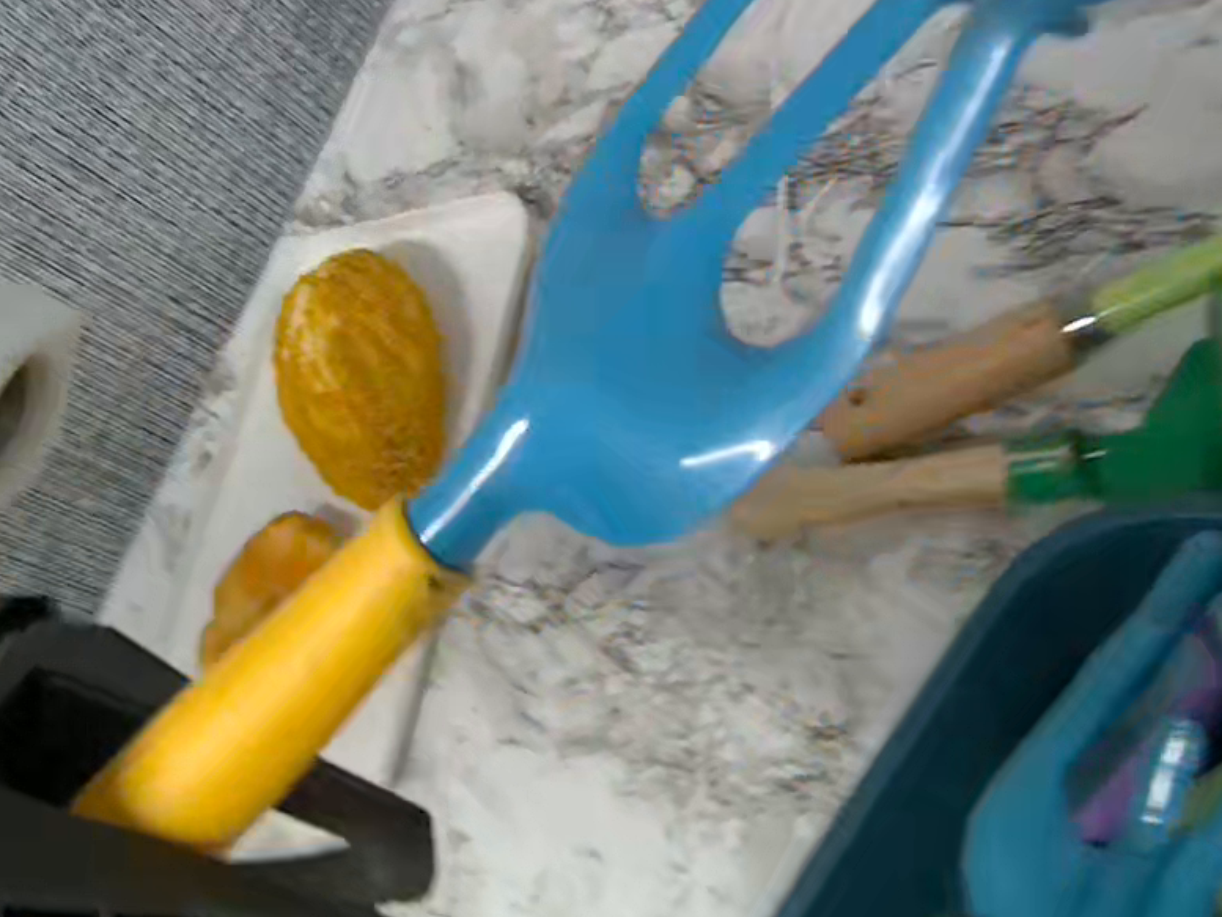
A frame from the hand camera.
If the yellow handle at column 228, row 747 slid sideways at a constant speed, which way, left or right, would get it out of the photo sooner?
left
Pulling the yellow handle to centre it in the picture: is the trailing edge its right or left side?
left
